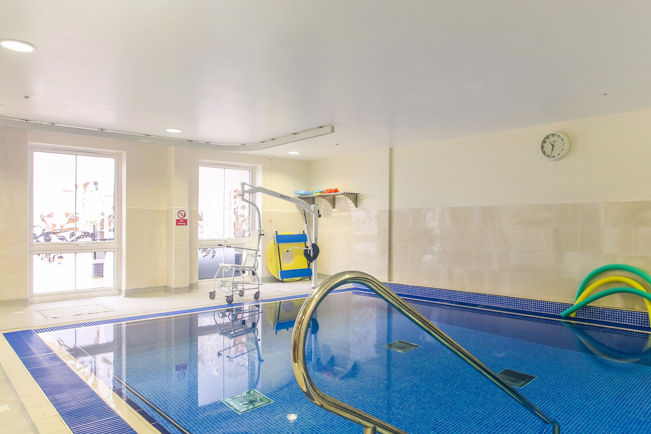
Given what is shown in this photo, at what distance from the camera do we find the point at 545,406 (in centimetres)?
281

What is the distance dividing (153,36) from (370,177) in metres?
5.34

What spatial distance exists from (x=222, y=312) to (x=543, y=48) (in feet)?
16.2

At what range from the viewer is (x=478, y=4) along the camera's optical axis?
8.64 feet

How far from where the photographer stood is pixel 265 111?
213 inches

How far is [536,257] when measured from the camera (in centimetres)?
577

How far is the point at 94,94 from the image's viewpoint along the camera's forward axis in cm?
487

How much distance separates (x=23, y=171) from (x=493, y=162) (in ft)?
21.3

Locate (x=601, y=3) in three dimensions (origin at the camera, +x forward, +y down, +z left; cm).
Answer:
(252, -124, -160)

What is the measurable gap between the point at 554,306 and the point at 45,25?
579 cm

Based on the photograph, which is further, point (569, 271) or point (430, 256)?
point (430, 256)

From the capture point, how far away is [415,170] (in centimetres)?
747

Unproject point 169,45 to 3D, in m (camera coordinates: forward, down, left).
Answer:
(3.48, -1.23, 1.10)

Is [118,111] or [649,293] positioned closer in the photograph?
[649,293]

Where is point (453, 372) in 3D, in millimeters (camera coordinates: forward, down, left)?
(3662, 1318, -1088)

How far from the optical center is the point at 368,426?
1.28m

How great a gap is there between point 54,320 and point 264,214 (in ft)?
13.1

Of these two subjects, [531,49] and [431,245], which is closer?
[531,49]

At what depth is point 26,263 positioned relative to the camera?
6704 mm

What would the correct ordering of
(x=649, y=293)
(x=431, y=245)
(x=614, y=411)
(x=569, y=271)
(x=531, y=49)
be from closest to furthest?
(x=614, y=411) < (x=531, y=49) < (x=649, y=293) < (x=569, y=271) < (x=431, y=245)

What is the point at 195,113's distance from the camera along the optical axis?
5.59 meters

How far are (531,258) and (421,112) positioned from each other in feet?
8.17

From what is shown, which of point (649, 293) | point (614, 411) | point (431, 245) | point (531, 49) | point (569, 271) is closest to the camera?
point (614, 411)
